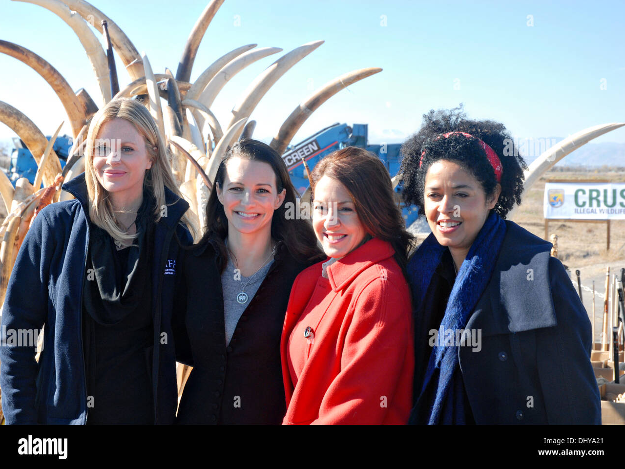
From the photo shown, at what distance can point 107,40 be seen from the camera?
374 cm

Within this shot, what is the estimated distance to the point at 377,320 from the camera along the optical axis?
59.8 inches

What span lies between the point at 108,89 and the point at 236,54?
1.10 meters

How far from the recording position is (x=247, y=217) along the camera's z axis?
6.10ft

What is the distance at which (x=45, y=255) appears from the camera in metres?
1.73

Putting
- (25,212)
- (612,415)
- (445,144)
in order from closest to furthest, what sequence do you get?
(445,144) → (612,415) → (25,212)

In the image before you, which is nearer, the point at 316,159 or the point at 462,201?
the point at 462,201

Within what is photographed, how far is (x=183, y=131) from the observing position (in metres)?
3.71

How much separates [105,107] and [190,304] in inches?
31.7

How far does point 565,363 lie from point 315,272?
853 millimetres

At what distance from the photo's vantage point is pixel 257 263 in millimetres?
1944

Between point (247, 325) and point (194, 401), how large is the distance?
1.11 ft

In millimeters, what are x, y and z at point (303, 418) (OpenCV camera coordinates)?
(-29, 597, 1604)

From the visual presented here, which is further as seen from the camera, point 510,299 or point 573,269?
point 573,269

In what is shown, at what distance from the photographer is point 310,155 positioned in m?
8.69

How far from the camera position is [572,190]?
10.1 metres

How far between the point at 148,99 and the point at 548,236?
10.6 meters

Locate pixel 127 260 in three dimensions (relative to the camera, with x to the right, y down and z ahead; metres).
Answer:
(-0.67, 0.10, 1.80)

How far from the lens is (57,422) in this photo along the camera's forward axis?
5.56 ft

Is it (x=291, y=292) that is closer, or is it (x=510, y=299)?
(x=510, y=299)

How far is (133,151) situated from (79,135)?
1.65 metres

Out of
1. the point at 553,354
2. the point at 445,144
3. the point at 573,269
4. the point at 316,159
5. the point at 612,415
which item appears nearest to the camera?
the point at 553,354

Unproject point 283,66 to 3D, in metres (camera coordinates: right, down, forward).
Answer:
(-0.22, -1.26, 3.71)
